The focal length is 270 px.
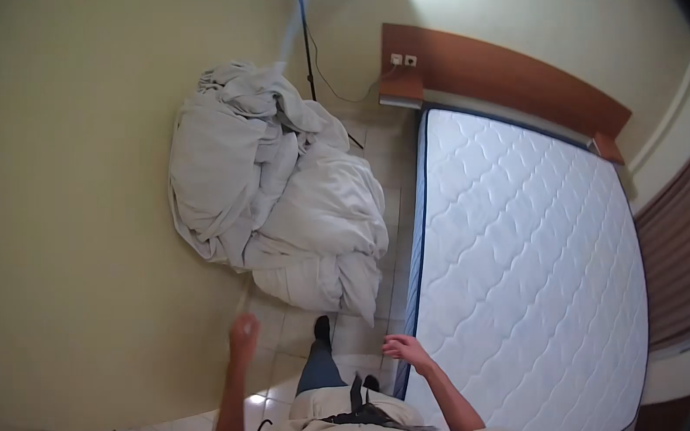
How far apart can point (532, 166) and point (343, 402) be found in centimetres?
181.2

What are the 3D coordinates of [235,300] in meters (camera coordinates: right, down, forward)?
(-0.642, 0.501, 1.426)

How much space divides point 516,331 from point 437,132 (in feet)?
3.747

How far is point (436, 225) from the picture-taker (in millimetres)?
1199

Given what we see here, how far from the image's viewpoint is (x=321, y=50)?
150.2cm

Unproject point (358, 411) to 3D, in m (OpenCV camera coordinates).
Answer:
(0.034, 0.395, 0.437)

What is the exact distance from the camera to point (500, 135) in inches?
60.68

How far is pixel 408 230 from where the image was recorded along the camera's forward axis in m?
1.815

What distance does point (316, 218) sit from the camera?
88.6cm

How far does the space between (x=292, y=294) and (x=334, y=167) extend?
0.493m

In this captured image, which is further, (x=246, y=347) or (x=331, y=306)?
(x=331, y=306)

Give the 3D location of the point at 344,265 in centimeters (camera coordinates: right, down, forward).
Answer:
(-0.3, 19.0, 100.3)

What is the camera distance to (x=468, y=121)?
1.558 metres

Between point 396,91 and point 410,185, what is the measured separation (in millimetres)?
734

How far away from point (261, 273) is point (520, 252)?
1.213 metres

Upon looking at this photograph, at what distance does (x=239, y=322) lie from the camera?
1.879 feet

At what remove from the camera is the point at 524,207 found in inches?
50.14

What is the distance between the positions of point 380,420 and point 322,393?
183 mm

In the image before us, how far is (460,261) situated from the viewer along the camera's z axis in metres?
1.100
